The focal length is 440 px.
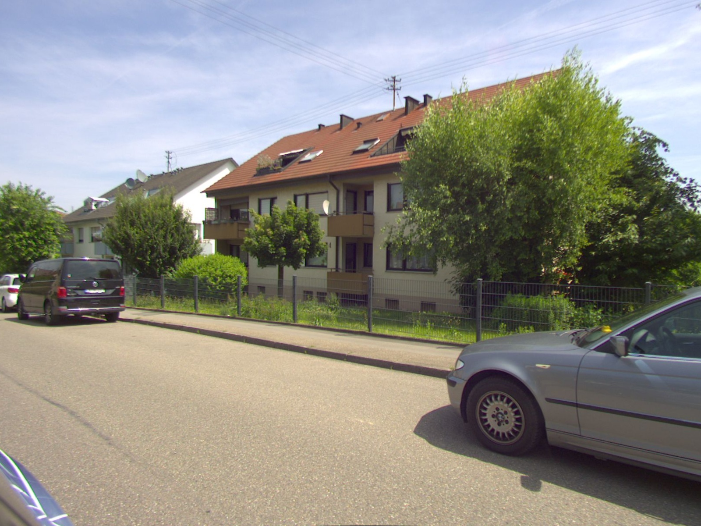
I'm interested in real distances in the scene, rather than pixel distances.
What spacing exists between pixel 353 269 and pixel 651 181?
45.8 ft

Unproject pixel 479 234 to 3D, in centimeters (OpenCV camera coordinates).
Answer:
(340, -73, 1136)

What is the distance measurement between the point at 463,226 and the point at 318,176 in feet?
38.7

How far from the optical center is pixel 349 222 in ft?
66.7

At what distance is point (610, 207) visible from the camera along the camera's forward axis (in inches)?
433

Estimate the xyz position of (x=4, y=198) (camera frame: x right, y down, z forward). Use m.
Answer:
(-28.35, -5.14, 37.12)

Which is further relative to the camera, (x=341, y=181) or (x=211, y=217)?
(x=211, y=217)

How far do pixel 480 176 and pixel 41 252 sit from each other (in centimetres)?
3961

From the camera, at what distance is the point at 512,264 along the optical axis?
1187 centimetres

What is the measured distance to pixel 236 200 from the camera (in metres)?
29.2

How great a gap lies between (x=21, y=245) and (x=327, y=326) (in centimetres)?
3792

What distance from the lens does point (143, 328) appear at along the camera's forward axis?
12.2 metres

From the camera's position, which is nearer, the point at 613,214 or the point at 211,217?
the point at 613,214

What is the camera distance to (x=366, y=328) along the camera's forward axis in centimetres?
1039

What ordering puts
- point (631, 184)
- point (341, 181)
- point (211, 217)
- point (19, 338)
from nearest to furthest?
point (19, 338) → point (631, 184) → point (341, 181) → point (211, 217)

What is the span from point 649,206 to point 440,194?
5583mm

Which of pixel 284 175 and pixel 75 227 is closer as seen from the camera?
pixel 284 175

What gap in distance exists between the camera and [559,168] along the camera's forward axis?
10502mm

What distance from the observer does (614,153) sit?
11218mm

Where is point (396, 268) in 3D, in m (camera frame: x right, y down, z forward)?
(2.12, 0.25, 20.05)

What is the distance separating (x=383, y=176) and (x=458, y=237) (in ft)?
31.2

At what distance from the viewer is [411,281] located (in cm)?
1917

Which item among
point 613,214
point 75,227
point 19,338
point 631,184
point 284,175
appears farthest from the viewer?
point 75,227
